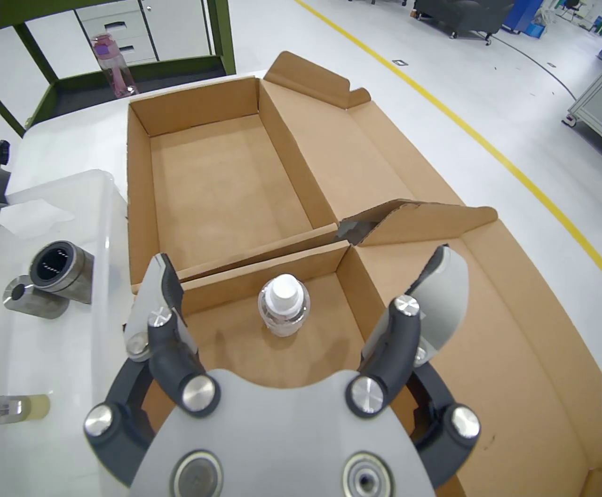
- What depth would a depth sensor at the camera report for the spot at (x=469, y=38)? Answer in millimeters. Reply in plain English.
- I'd estimate 2529 mm.
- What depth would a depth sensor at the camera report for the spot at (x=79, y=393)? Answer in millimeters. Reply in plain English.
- I'd estimate 218 mm.
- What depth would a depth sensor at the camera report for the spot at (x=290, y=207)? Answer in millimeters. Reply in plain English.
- I'd estimate 327 mm.
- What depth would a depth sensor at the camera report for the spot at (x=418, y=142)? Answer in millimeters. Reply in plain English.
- I'd estimate 1358 mm.
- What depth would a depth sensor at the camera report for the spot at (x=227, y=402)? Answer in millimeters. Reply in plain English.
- I'd estimate 56 mm.
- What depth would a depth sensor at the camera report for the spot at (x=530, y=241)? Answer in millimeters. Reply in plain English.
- I'd estimate 1049 mm.
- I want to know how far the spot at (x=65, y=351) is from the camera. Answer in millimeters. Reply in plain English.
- Close to 236 mm.
